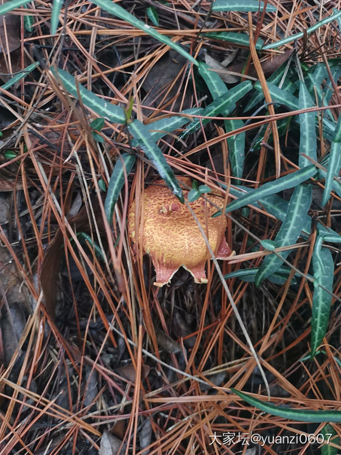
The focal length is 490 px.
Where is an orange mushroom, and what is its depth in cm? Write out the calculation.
Pixel: (178, 232)
Edge pixels: (134, 201), (226, 257)
Apparent size = √((226 - 134)² + (257 - 201)²) = 108 px
Physical size ≈ 5.8 cm
Depth = focal length × physical size / apparent size = 490 × 5.8 / 108 = 26.3 cm
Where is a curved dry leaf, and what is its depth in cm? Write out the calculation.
Pixel: (131, 372)
Edge pixels: (116, 372), (148, 372)
Apparent size = 148 - 116 = 32 px
Physical size ≈ 1.9 cm
Depth = focal length × physical size / apparent size = 490 × 1.9 / 32 = 29.1 cm
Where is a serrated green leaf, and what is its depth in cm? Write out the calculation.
Pixel: (320, 293)
Edge pixels: (313, 356), (322, 239)
Apparent size = √((322 - 313)² + (356 - 239)²) = 117 px
Physical size ≈ 6.0 cm
Depth = focal length × physical size / apparent size = 490 × 6.0 / 117 = 25.1 cm
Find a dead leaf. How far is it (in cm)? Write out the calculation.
Pixel: (58, 256)
Edge pixels: (46, 309), (94, 204)
Apparent size = √((94 - 46)² + (309 - 204)²) = 115 px
Physical size ≈ 6.8 cm
Depth = focal length × physical size / apparent size = 490 × 6.8 / 115 = 29.0 cm
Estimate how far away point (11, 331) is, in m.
0.296
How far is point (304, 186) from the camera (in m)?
0.255
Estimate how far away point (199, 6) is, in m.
0.300
